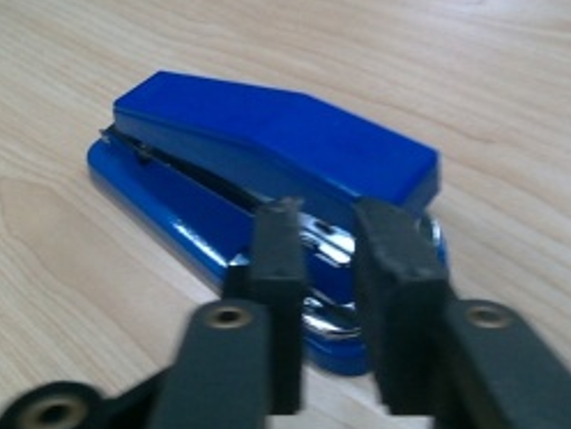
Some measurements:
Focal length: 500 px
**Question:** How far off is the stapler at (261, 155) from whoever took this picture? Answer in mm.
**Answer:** 111 mm.

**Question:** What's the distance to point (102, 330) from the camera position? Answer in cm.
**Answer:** Point (102, 330) sits about 15.6 cm away.

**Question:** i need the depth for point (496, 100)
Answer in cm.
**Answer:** Close to 20.7 cm.

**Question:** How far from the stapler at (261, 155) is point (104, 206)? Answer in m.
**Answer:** Close to 0.100 m.

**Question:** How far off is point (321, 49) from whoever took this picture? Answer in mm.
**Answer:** It's roughly 240 mm from the lens.

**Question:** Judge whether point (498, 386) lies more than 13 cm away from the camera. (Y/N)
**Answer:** N.

